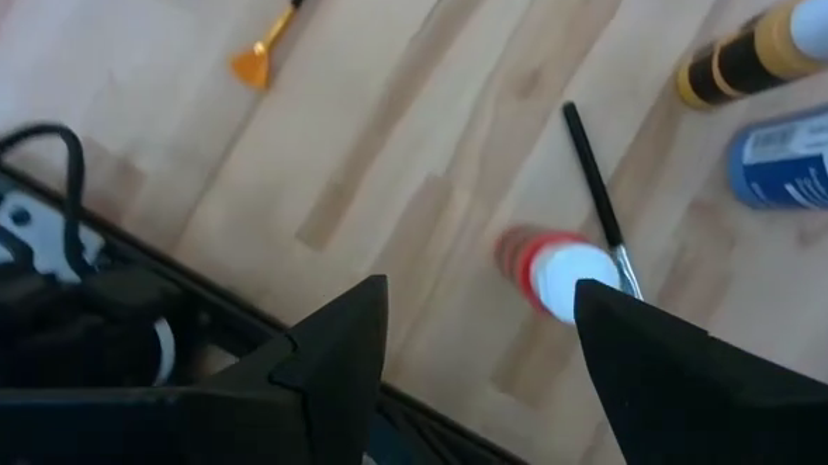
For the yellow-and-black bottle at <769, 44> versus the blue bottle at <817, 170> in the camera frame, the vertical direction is up.
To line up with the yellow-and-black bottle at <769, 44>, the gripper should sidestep right.
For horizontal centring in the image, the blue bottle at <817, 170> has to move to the left.
